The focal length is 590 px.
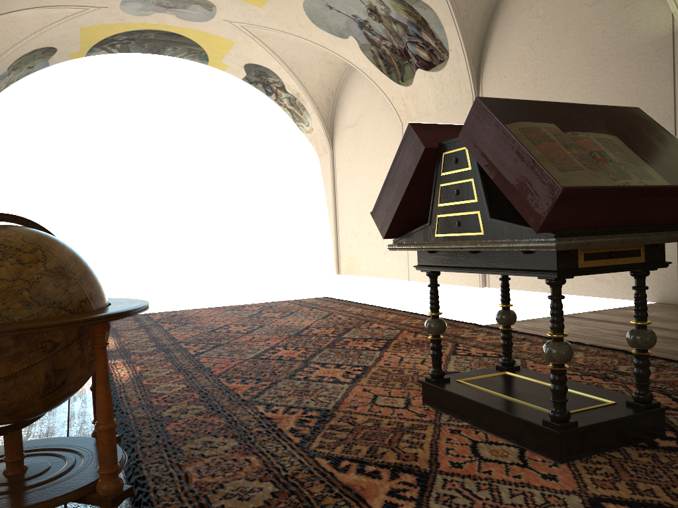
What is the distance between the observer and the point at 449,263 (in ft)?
12.6

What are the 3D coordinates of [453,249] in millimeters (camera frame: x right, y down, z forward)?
(688, -101, 3537)

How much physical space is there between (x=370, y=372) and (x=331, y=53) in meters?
14.2

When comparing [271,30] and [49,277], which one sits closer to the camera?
[49,277]

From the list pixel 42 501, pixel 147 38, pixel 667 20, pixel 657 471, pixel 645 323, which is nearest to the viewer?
pixel 42 501

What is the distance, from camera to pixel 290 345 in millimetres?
6836

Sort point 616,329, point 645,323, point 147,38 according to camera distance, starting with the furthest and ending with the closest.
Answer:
point 147,38, point 616,329, point 645,323

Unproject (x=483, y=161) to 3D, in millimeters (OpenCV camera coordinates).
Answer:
(766, -554, 3124)

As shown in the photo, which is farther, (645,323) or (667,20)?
(667,20)

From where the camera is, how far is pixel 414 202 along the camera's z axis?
3.98 metres

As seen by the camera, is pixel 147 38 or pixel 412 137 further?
pixel 147 38

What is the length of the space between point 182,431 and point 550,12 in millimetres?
10251

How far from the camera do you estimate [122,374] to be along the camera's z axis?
5737 mm

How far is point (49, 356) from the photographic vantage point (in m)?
2.43

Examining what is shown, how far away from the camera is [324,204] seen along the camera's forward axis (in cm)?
2078

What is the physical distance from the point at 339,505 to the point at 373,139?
1542 cm

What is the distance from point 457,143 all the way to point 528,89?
8918 millimetres

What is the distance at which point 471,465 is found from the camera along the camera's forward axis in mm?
3078

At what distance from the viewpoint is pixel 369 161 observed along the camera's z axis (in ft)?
57.8

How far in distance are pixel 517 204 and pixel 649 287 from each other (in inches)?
298

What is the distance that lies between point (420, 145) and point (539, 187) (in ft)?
3.51

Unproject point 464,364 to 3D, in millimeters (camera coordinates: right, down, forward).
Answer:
(1163, 913, 5440)

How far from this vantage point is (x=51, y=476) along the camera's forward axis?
2647 millimetres
